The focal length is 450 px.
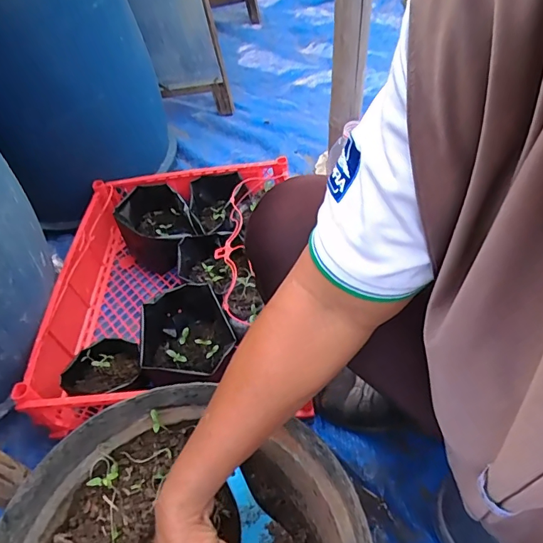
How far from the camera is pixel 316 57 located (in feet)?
4.929

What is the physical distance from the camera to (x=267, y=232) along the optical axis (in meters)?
0.403

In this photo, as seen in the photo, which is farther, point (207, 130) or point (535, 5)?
point (207, 130)

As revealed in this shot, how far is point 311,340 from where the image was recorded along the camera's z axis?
1.070 ft

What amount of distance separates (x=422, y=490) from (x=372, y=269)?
1.483 feet

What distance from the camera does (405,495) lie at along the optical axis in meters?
0.588

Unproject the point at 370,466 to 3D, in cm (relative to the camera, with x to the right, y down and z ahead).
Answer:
(13.4, 26.3, 60.5)

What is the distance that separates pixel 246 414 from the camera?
1.110ft

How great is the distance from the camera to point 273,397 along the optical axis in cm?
33.7

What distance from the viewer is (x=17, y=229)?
647 mm

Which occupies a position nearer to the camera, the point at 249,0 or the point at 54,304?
the point at 54,304

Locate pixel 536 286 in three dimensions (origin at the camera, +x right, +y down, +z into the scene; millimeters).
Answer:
(122, 7, 207)

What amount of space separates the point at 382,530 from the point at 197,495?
0.323m

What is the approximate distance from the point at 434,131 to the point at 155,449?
428 millimetres

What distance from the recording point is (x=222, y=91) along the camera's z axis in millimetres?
1207

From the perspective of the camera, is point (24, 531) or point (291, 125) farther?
point (291, 125)

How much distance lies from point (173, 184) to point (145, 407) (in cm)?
57.9

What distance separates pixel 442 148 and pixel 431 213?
3.7cm

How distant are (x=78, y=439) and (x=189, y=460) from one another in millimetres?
166

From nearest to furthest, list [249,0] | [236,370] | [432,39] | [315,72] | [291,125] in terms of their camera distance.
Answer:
[432,39], [236,370], [291,125], [315,72], [249,0]

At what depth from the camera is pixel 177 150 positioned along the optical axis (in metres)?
1.144

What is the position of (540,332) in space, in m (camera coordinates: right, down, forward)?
(0.130, 0.030, 0.218)

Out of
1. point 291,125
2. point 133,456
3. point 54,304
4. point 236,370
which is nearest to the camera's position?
point 236,370
